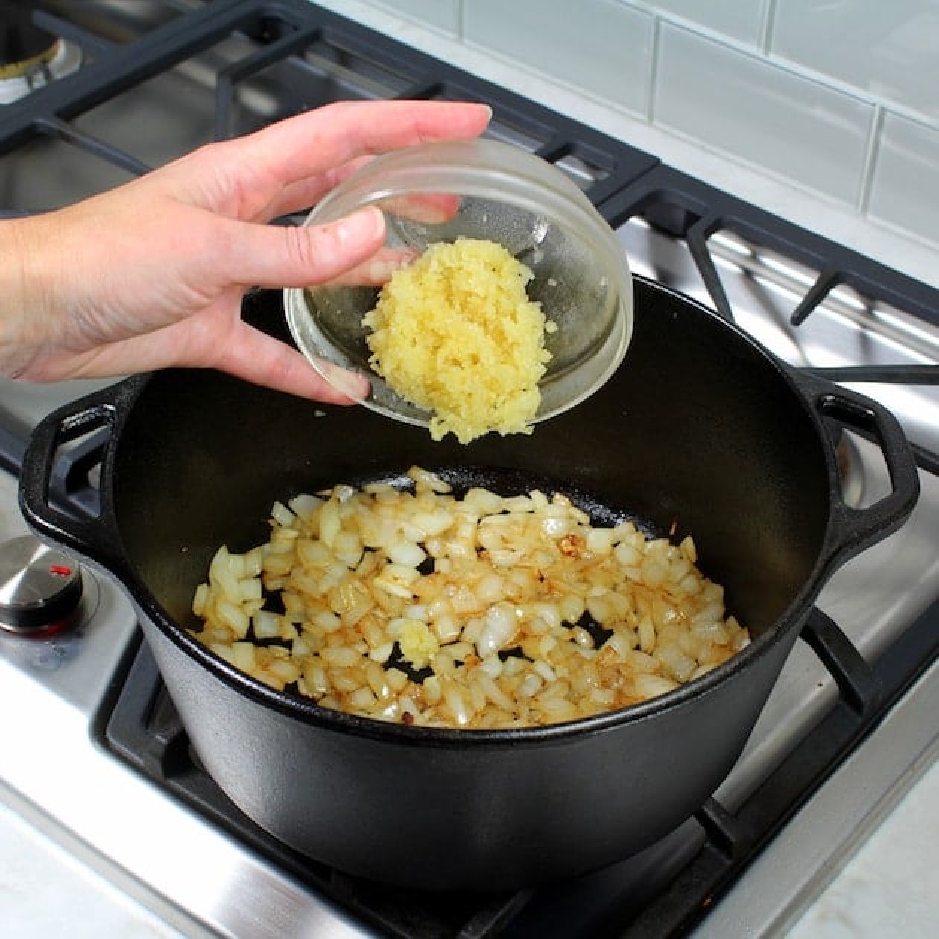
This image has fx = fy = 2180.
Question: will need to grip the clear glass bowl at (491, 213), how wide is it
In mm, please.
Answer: around 112mm

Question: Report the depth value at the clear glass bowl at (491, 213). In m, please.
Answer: around 0.711m

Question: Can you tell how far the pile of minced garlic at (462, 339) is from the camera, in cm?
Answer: around 69.9cm

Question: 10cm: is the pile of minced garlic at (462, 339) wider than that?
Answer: no

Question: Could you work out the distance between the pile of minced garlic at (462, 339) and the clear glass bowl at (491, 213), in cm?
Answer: around 4.4cm

